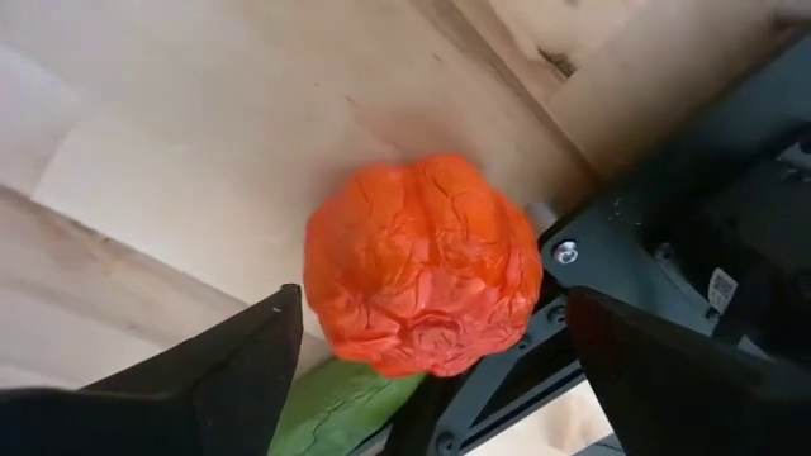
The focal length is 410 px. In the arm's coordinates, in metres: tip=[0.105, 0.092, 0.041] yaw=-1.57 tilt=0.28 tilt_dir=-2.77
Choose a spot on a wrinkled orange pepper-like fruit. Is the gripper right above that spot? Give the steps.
Wrinkled orange pepper-like fruit: at (418, 264)
Spot straight below the gripper: (438, 289)
Offset right in the picture ≈ -0.005 m
Offset up in the picture ≈ 0.006 m
Picture right, in the arm's axes = (cos(yaw), sin(yaw)) = (cos(-1.57), sin(-1.57)) = (0.001, -1.000)
Picture up, in the arm's axes = (-sin(yaw), cos(yaw)) = (1.000, 0.001)
Move = offset right * picture right + offset up * picture up = -0.005 * (0.001, -1.000) + 0.006 * (1.000, 0.001) = (0.006, 0.005) m
Target = tip + move = (0.105, 0.092) + (0.006, 0.005) = (0.111, 0.097) m
Distance to move = sqrt(0.006^2 + 0.005^2) = 0.008 m
Lined up (within 0.02 m)? 0.008 < 0.02, so yes
